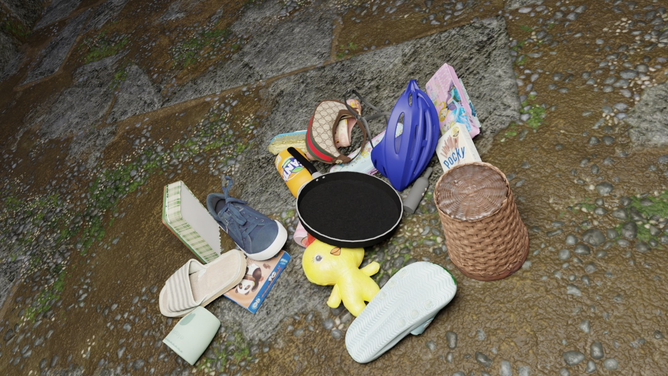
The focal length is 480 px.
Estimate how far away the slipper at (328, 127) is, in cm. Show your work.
Opposite edges: (336, 99), (336, 164)
Physical size parallel to the image plane ≈ 16.3 cm
Size in the image = 164 - 99 = 65 px
Distance = focal length * physical size / size in the image = 480 * 16.3 / 65 = 120.4 cm
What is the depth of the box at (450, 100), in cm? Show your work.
Opposite edges: (444, 63), (473, 137)
Physical size parallel to the image plane ≈ 18.8 cm
Size in the image = sqrt((473 - 444)^2 + (137 - 63)^2) = 79 px
Distance = focal length * physical size / size in the image = 480 * 18.8 / 79 = 114.2 cm
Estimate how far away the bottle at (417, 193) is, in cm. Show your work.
Opposite edges: (430, 167), (406, 212)
Physical size parallel to the image plane ≈ 11.3 cm
Size in the image = sqrt((430 - 406)^2 + (212 - 167)^2) = 51 px
Distance = focal length * physical size / size in the image = 480 * 11.3 / 51 = 106.4 cm
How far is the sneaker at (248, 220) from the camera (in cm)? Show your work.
Opposite edges: (208, 194), (273, 257)
Physical size parallel to the image plane ≈ 21.0 cm
Size in the image = sqrt((273 - 208)^2 + (257 - 194)^2) = 91 px
Distance = focal length * physical size / size in the image = 480 * 21.0 / 91 = 110.8 cm
